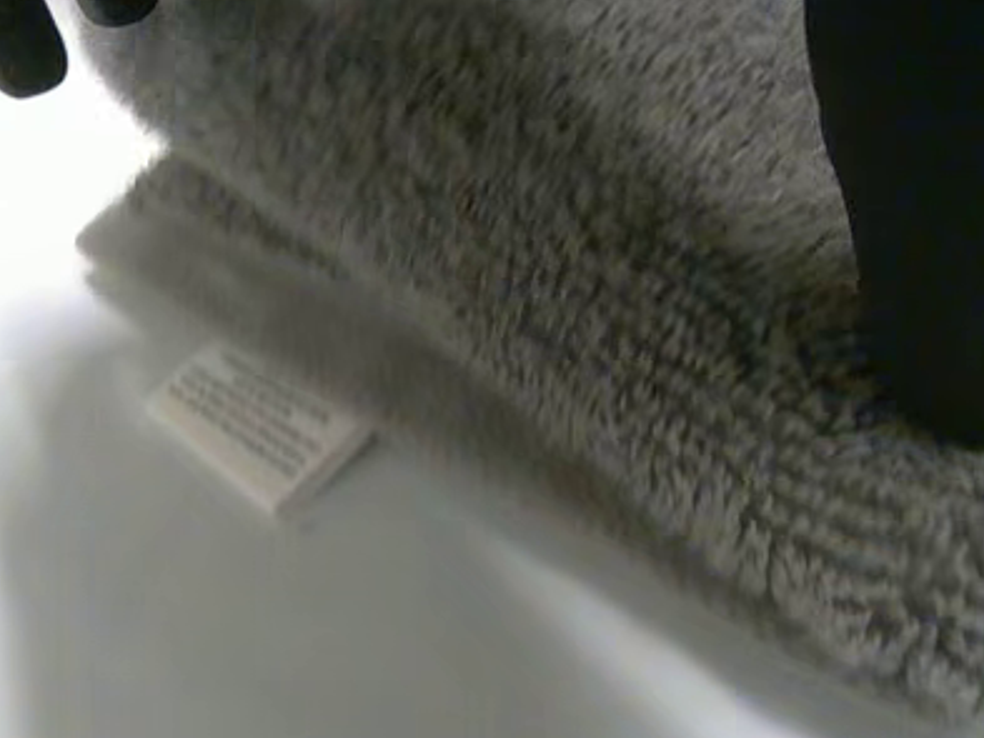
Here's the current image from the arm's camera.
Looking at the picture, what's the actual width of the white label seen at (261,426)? It measures about 4.4 cm.
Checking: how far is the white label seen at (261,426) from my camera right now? Close to 36.0 cm.
